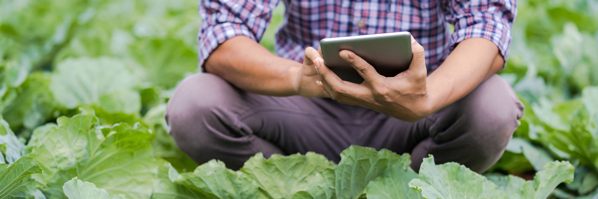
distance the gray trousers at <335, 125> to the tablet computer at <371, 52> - 0.4 m
